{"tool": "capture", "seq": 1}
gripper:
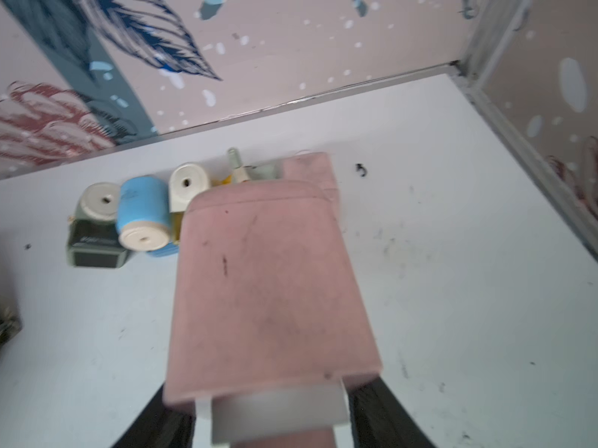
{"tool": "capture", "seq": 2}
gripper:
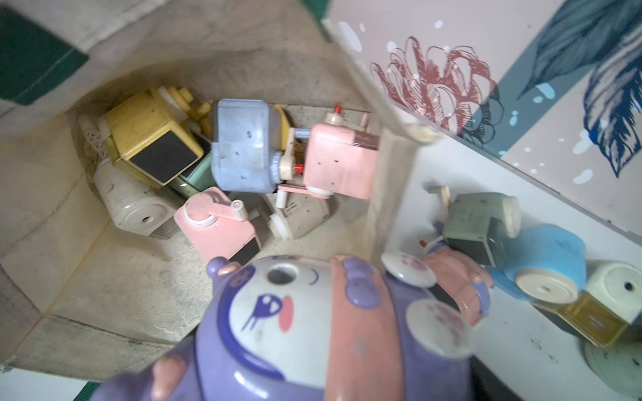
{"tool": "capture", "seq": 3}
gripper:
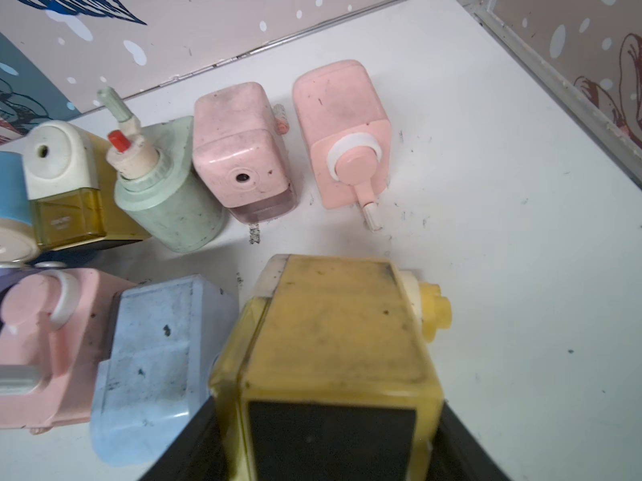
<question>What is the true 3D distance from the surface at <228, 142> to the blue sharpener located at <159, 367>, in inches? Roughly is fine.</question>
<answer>The straight-line distance between the surface at <228, 142> and the blue sharpener located at <159, 367> is 5 inches.</answer>
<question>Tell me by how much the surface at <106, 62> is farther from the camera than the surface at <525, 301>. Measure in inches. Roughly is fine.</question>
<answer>The depth of the surface at <106, 62> minus the depth of the surface at <525, 301> comes out to 6 inches.</answer>
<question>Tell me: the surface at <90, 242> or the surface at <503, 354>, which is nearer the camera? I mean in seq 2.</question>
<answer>Of the surface at <90, 242> and the surface at <503, 354>, nearest the camera position is the surface at <90, 242>.</answer>
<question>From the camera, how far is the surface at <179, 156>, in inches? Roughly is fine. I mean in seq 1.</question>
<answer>The distance from the camera to the surface at <179, 156> is 15 inches.</answer>
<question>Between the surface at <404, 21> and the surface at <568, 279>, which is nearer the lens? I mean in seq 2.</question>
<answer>Measured from the camera, the closer of the surface at <568, 279> and the surface at <404, 21> is the surface at <568, 279>.</answer>
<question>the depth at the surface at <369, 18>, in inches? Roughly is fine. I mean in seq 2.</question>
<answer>From the lens, the surface at <369, 18> is about 17 inches away.</answer>
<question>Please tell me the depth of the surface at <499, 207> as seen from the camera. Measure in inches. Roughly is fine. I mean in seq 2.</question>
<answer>Looking through the camera, the surface at <499, 207> is about 11 inches away.</answer>
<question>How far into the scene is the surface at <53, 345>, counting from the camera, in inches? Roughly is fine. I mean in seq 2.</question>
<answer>The surface at <53, 345> has a depth from the camera of 6 inches.</answer>
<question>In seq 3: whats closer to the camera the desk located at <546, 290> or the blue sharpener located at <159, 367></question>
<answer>Of the two, the desk located at <546, 290> and the blue sharpener located at <159, 367>, the one nearest the camera is the blue sharpener.</answer>
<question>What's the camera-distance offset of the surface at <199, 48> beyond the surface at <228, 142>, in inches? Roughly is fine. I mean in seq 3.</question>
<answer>The depth of the surface at <199, 48> exceeds that of the surface at <228, 142> by 8 inches.</answer>
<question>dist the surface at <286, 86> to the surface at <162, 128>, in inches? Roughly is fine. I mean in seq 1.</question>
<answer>The surface at <286, 86> and the surface at <162, 128> sit about 9 inches from each other.</answer>
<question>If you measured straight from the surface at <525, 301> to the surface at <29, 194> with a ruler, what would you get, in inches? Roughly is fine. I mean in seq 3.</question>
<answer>The real-world distance between the surface at <525, 301> and the surface at <29, 194> is approximately 14 inches.</answer>
